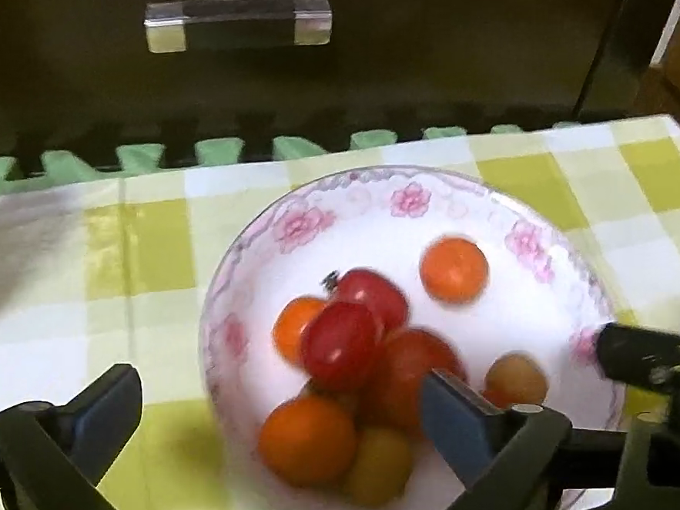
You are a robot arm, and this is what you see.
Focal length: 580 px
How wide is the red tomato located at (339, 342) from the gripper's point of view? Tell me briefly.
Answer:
The real width of the red tomato located at (339, 342) is roughly 2.7 cm.
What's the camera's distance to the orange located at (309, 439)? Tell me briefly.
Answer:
The camera is separated from the orange located at (309, 439) by 18.8 cm.
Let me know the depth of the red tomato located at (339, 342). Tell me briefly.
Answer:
The camera is separated from the red tomato located at (339, 342) by 19.9 cm.
